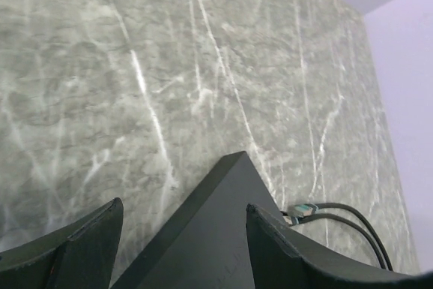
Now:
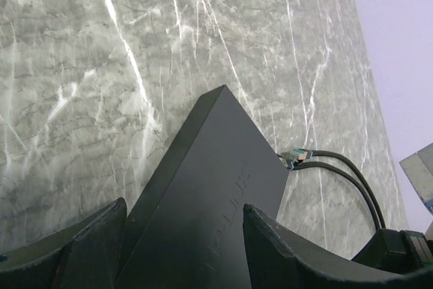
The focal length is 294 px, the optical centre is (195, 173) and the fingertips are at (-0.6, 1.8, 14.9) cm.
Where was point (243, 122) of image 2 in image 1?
[254, 182]
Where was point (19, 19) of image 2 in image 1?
[66, 98]
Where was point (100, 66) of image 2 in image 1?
[129, 132]
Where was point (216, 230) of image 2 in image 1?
[217, 279]
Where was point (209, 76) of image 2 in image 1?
[224, 133]
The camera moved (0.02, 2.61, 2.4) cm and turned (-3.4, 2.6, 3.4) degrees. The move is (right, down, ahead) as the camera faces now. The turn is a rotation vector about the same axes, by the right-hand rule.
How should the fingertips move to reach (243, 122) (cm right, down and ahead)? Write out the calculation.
In image 1: (254, 182)
Lens distortion: small
Corrected for the turn = (254, 182) rotated by (3.4, -2.6, -3.4) degrees = (240, 161)
Parallax in y = 161 − 122 = 39 px
Pixels from centre = 161 − 173 = -12 px
Depth = (focal length × move down − pixels from centre × move ahead) ÷ parallax = (294 × 2.61 − (-12) × 2.4) ÷ 39 = (767.34 − (-28.8)) ÷ 39 = 796.14 ÷ 39 = 20.4 cm
Right of the camera = (x − centre x) × depth ÷ focal length = (243 − 195) × 20.4 ÷ 294 = 3.3 cm
Down from the camera = (y − centre y) × depth ÷ focal length = (122 − 173) × 20.4 ÷ 294 = -3.5 cm
From the fingertips = (right, down, depth) − fingertips = (3.3, -3.5, 20.4) − (-0.6, 1.8, 14.9) = (3.9, -5.3, 5.5) cm
Would closing now pinch that exact spot? no
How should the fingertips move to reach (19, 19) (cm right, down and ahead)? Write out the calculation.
In image 1: (66, 98)
Lens distortion: small
Corrected for the turn = (66, 98) rotated by (3.4, -2.6, -3.4) degrees = (42, 86)
Parallax in y = 86 − 19 = 67 px
Pixels from centre = 86 − 173 = -87 px
Depth = (focal length × move down − pixels from centre × move ahead) ÷ parallax = (294 × 2.61 − (-87) × 2.4) ÷ 67 = (767.34 − (-208.8)) ÷ 67 = 976.14 ÷ 67 = 14.6 cm
Right of the camera ≈ -8.9 cm
Down from the camera ≈ -7.8 cm
From the fingertips = (right, down, depth) − fingertips = (-8.9, -7.8, 14.6) − (-0.6, 1.8, 14.9) = (-8.3, -9.6, -0.3) cm
Would closing now pinch that exact spot? no
